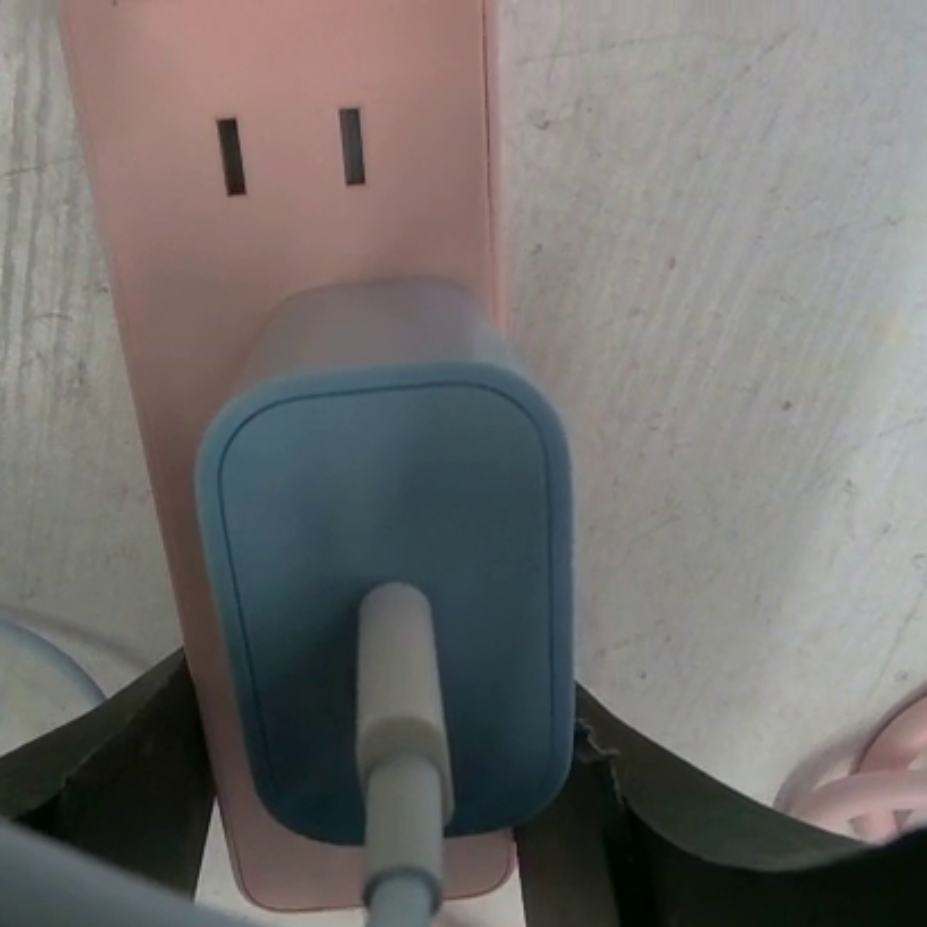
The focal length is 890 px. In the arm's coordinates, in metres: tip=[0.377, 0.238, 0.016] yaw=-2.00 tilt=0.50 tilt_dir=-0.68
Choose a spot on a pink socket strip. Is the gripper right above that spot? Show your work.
Pink socket strip: pixel (282, 148)
Spot straight below the gripper: (362, 646)
Gap right in the image ≈ -0.010 m
Gap up in the image ≈ 0.077 m
Image right, in the arm's axes = (cos(yaw), sin(yaw)) = (cos(-2.00), sin(-2.00)) = (-0.416, -0.909)
Image up, in the arm's axes = (-sin(yaw), cos(yaw)) = (0.909, -0.416)
Move = gap right × image right + gap up × image up = -0.010 × (-0.416, -0.909) + 0.077 × (0.909, -0.416) = (0.074, -0.023) m
Goal = tip + move = (0.377, 0.238) + (0.074, -0.023) = (0.451, 0.215) m
Distance to move = √(0.074² + (-0.023)²) = 0.077 m
Lined up (within 0.02 m)? 0.077 ≥ 0.02, so no
